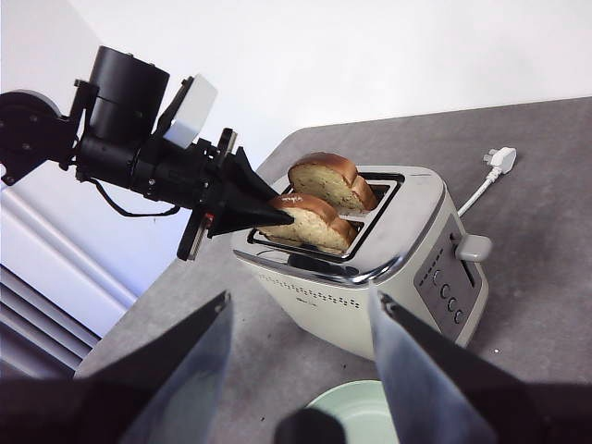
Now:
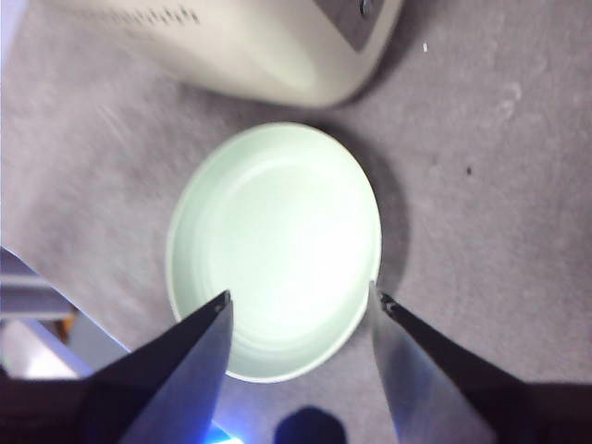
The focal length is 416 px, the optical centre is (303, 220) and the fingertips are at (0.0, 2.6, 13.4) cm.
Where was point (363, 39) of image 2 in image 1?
[454, 336]
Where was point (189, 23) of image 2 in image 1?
[350, 307]
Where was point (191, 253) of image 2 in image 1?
out of view
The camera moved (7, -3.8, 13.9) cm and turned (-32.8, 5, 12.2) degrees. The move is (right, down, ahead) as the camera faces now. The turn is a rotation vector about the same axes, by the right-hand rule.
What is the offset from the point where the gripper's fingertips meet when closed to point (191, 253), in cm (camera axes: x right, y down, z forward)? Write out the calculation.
Same point in image 1: out of view, so can't triangulate
Depth by eye ≈ 37.8 cm
Right of the camera = (x − centre x) × depth / focal length = (191 − 303) × 37.8 / 416 = -10.2 cm
Down from the camera = (y − centre y) × depth / focal length = (253 − 220) × 37.8 / 416 = 3.0 cm
Offset = (right, down, depth) − fingertips = (-10.2, 3.0, 37.8) − (0.0, 2.6, 13.4) = (-10.2, 0.4, 24.4) cm
Between the fingers? no
